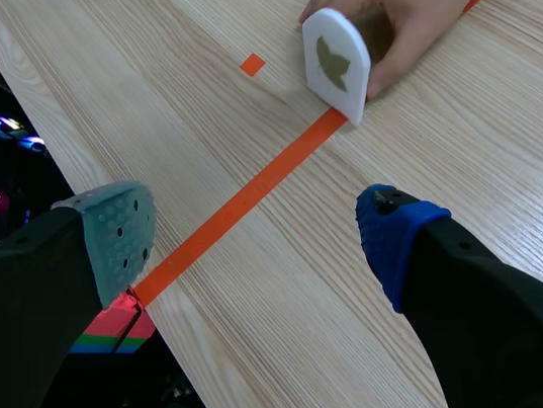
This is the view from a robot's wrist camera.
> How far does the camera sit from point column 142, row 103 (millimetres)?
402 millimetres
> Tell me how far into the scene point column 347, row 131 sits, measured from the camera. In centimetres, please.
32.4 centimetres
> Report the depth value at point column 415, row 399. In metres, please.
0.251 metres
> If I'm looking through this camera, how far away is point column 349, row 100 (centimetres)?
30.5 centimetres
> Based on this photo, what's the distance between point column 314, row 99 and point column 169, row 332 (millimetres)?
226 millimetres
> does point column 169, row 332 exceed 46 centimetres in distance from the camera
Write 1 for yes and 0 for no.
0
